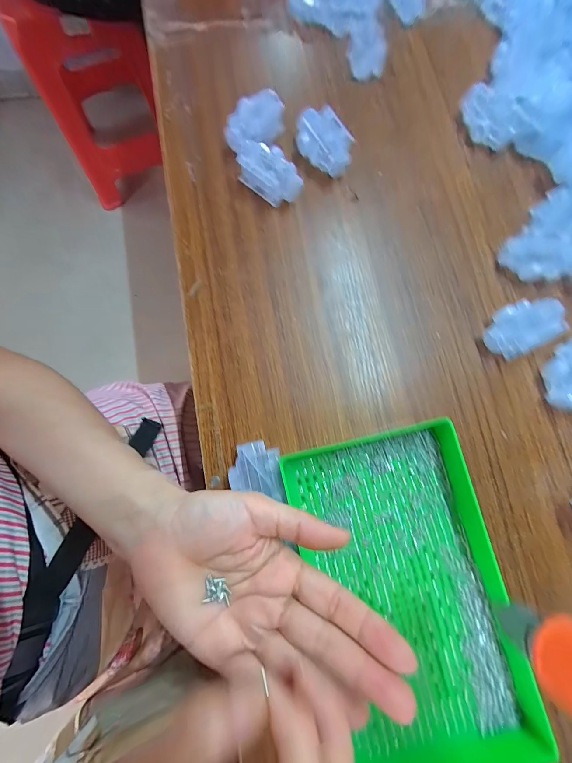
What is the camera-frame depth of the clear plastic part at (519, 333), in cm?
29.0
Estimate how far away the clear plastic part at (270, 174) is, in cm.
30.8
